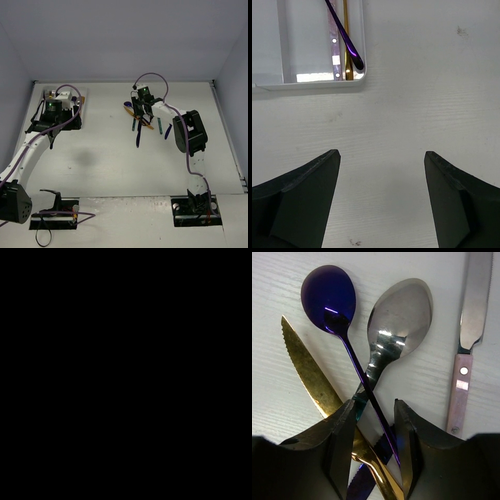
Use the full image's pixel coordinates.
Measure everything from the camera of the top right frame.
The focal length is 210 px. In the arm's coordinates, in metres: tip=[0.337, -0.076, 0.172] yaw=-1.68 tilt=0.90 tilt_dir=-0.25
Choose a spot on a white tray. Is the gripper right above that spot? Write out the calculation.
White tray: at (311, 84)
Spot straight below the gripper: (367, 143)
Gap right in the image ≈ -0.075 m
Gap up in the image ≈ 0.079 m
Image right, in the arm's axes = (cos(yaw), sin(yaw)) = (cos(-1.68), sin(-1.68)) = (-0.109, -0.994)
Image up, in the arm's axes = (-sin(yaw), cos(yaw)) = (0.994, -0.109)
Move = gap right × image right + gap up × image up = -0.075 × (-0.109, -0.994) + 0.079 × (0.994, -0.109) = (0.087, 0.066) m
Goal = tip + move = (0.337, -0.076) + (0.087, 0.066) = (0.424, -0.010) m
Distance to move = √(0.087² + 0.066²) = 0.109 m
Lined up (within 0.02 m)? 0.109 ≥ 0.02, so no
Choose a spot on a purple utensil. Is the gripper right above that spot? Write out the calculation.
Purple utensil: at (342, 32)
Spot straight below the gripper: (367, 143)
Gap right in the image ≈ -0.036 m
Gap up in the image ≈ 0.151 m
Image right, in the arm's axes = (cos(yaw), sin(yaw)) = (cos(-1.68), sin(-1.68)) = (-0.109, -0.994)
Image up, in the arm's axes = (-sin(yaw), cos(yaw)) = (0.994, -0.109)
Move = gap right × image right + gap up × image up = -0.036 × (-0.109, -0.994) + 0.151 × (0.994, -0.109) = (0.154, 0.019) m
Goal = tip + move = (0.337, -0.076) + (0.154, 0.019) = (0.491, -0.057) m
Distance to move = √(0.154² + 0.019²) = 0.155 m
Lined up (within 0.02 m)? 0.155 ≥ 0.02, so no
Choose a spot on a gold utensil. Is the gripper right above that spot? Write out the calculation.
Gold utensil: at (348, 68)
Spot straight below the gripper: (367, 143)
Gap right in the image ≈ -0.028 m
Gap up in the image ≈ 0.105 m
Image right, in the arm's axes = (cos(yaw), sin(yaw)) = (cos(-1.68), sin(-1.68)) = (-0.109, -0.994)
Image up, in the arm's axes = (-sin(yaw), cos(yaw)) = (0.994, -0.109)
Move = gap right × image right + gap up × image up = -0.028 × (-0.109, -0.994) + 0.105 × (0.994, -0.109) = (0.107, 0.016) m
Goal = tip + move = (0.337, -0.076) + (0.107, 0.016) = (0.444, -0.060) m
Distance to move = √(0.107² + 0.016²) = 0.108 m
Lined up (within 0.02 m)? 0.108 ≥ 0.02, so no
